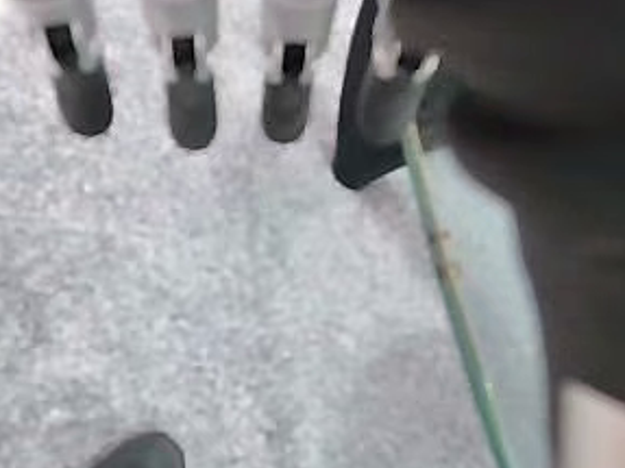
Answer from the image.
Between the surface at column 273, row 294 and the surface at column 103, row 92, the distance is 53.7cm.
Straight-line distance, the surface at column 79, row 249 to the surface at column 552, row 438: 60.0cm.
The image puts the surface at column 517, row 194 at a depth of 6.3cm.
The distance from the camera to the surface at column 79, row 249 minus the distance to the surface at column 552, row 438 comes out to 54.1cm.
